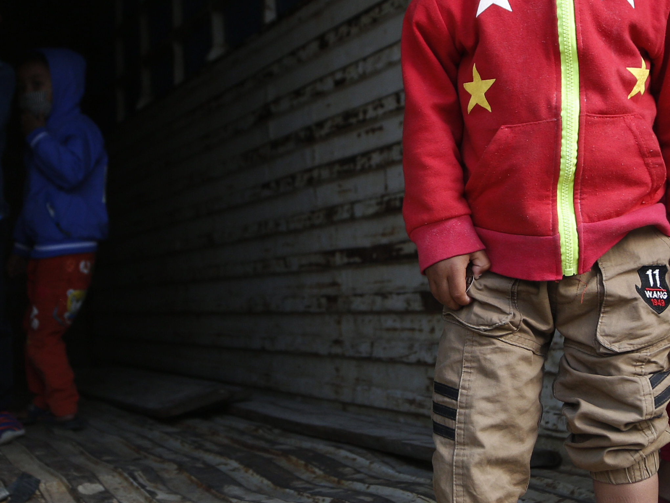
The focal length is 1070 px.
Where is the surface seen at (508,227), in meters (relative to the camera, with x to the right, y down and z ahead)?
(0.28, -0.04, 1.72)

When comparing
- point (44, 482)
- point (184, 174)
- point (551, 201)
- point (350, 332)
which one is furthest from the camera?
point (184, 174)

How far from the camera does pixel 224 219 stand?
22.4 ft

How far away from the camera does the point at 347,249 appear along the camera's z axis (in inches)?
199

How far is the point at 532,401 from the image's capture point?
5.70 feet

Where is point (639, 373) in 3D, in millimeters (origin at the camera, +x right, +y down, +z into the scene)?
(481, 197, 1676)

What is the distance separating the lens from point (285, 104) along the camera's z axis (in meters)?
5.81

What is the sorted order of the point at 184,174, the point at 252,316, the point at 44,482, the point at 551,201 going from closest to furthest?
the point at 551,201 → the point at 44,482 → the point at 252,316 → the point at 184,174

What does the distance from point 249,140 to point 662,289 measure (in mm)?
4834

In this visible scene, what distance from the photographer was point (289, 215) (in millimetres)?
5771

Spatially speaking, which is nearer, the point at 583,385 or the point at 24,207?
the point at 583,385

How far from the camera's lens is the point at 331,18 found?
520cm

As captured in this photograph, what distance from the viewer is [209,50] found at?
7.42 meters

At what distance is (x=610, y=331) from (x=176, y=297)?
6420 mm

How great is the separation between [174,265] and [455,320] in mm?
6304

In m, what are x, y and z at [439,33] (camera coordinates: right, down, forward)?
(0.17, -0.37, 1.79)

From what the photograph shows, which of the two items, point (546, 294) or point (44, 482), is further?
point (44, 482)

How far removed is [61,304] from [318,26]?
5.78 ft

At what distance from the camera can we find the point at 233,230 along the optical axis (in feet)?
21.9

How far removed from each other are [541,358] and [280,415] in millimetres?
3166

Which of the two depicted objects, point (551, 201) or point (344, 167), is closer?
point (551, 201)

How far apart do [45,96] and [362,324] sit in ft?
6.13

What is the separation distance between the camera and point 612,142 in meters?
1.68
